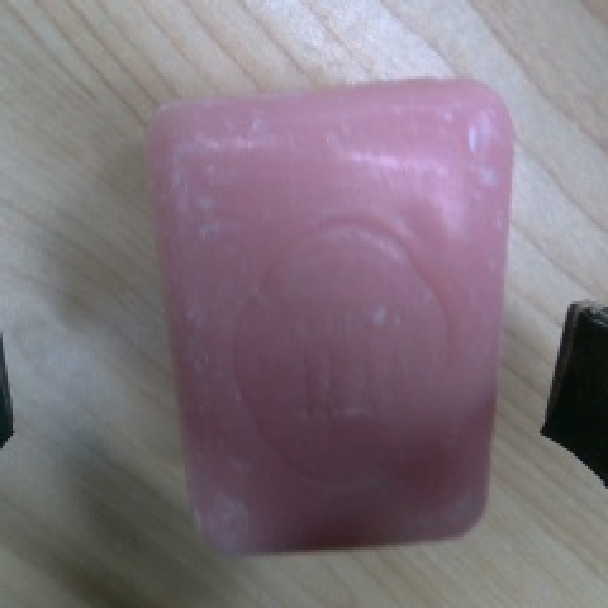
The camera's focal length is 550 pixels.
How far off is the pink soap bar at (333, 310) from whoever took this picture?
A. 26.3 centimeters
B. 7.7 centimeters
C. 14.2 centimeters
B.
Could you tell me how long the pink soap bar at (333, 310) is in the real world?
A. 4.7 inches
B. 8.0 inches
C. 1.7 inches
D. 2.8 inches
D.
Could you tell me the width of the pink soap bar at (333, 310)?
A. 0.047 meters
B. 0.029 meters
A.
